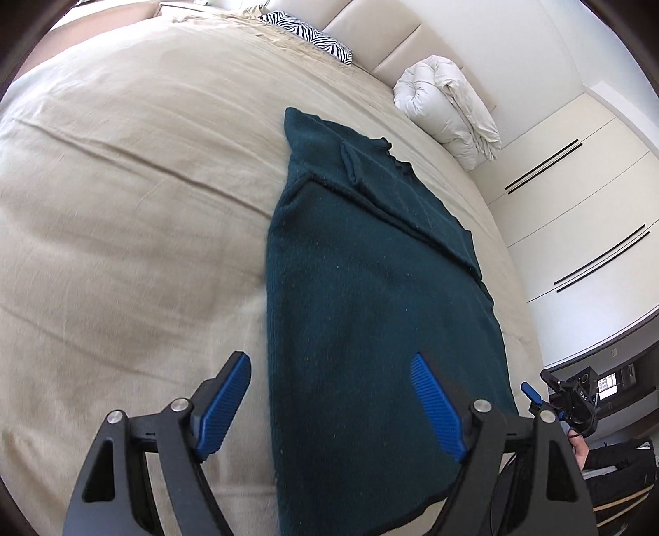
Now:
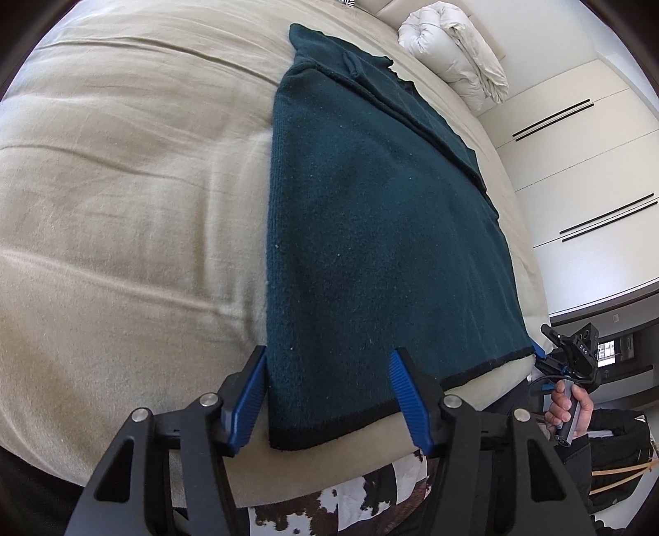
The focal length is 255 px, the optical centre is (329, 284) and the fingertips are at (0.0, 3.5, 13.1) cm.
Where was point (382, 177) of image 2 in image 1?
[377, 325]
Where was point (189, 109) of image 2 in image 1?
[175, 280]
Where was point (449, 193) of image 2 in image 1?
[445, 306]
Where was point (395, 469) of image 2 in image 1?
out of view
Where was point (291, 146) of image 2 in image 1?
[287, 321]
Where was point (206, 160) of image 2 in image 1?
[202, 354]
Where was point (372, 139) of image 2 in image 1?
[370, 272]
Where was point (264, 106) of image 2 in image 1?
[255, 257]
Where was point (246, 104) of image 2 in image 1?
[236, 260]
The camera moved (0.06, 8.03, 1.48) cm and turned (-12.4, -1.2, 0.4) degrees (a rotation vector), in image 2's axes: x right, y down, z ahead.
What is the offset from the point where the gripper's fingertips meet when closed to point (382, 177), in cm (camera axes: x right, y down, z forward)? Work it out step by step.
Match in image 1: (377, 325)
Lens distortion: too large to triangulate
Estimated depth ≈ 20.0 cm
Right of the camera ≈ 4.5 cm
Down from the camera ≈ -9.0 cm
From the fingertips = (right, down, depth) - fingertips = (4.5, -9.0, 20.0) - (0.0, 3.5, 13.1) = (4.5, -12.5, 6.9) cm
Between the fingers? no
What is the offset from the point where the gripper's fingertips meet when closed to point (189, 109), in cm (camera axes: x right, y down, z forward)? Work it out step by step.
Match in image 1: (175, 280)
Lens distortion: too large to triangulate
Estimated depth ≈ 11.5 cm
Right of the camera ≈ -8.9 cm
Down from the camera ≈ -11.1 cm
From the fingertips = (right, down, depth) - fingertips = (-8.9, -11.1, 11.5) - (0.0, 3.5, 13.1) = (-8.9, -14.6, -1.6) cm
Between the fingers? no
